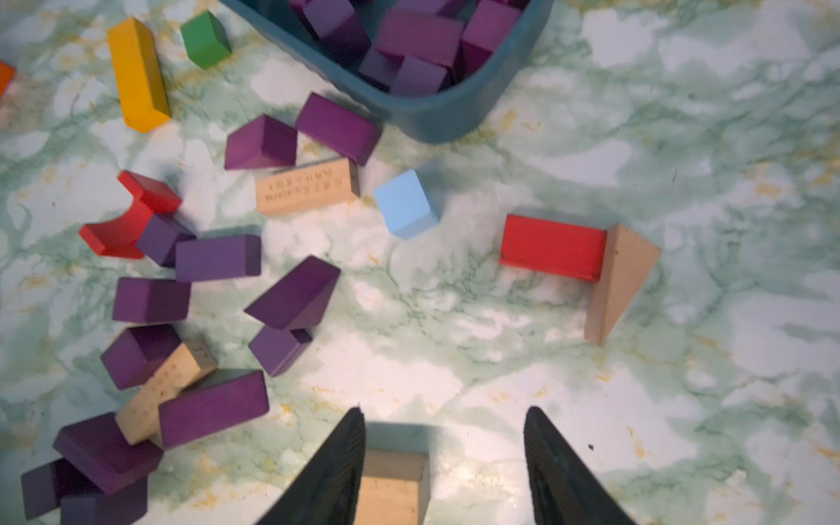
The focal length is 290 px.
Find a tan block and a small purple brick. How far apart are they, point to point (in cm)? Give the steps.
Tan block: pixel (322, 184), depth ~ 21.0 cm
Small purple brick: pixel (141, 348), depth ~ 20.0 cm
Difference across the image ~ 16.1 cm
Depth difference = 21.0 - 20.0 = 1.0 cm
Straight-line distance = sqrt(difference across the image**2 + depth difference**2) = sqrt(16.1**2 + 1.0**2) = 16.1 cm
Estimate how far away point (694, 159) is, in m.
0.19
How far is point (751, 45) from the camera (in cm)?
19.6
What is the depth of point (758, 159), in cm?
18.7
